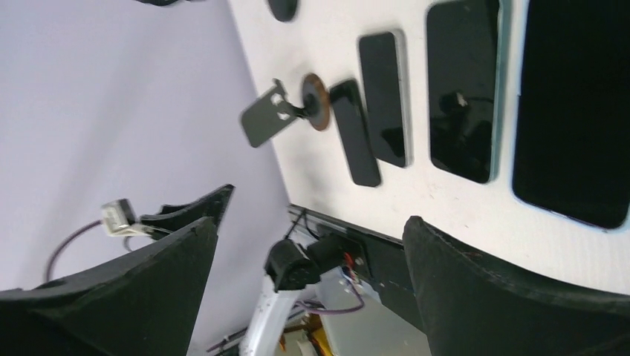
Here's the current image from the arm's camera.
The camera's distance to the spot at pixel 218,321 comes out to 85.7 centimeters.
The distance separating the spot at pixel 508,286 and the spot at pixel 85,237 is roughly 86.8 centimeters.
Seen from the camera, the spot at pixel 590,182 lies further off than the spot at pixel 195,279 by about 8.8 centimeters.
Behind the spot at pixel 508,286, at a greater camera distance, sits the spot at pixel 46,30, by 59.2 centimeters.
